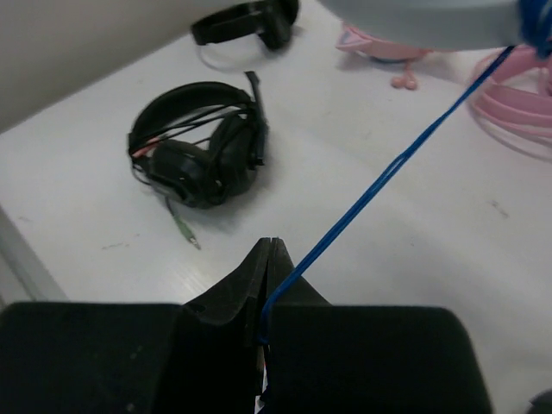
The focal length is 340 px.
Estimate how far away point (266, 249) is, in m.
0.13
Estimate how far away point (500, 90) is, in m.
0.41
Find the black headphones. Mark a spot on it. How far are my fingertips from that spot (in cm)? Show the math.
Where the fingertips would meet: at (270, 248), depth ≈ 14.9 cm
Black headphones: at (198, 177), depth ≈ 32.6 cm
Forward = object depth - fingertip depth = 32.6 - 14.9 = 17.7 cm
Right of the fingertips ≈ -7.6 cm
Down from the fingertips ≈ -4.5 cm
Total distance = sqrt(forward^2 + right^2 + down^2) = sqrt(17.7^2 + (-7.6)^2 + (-4.5)^2) = 19.8 cm
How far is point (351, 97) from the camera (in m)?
0.48
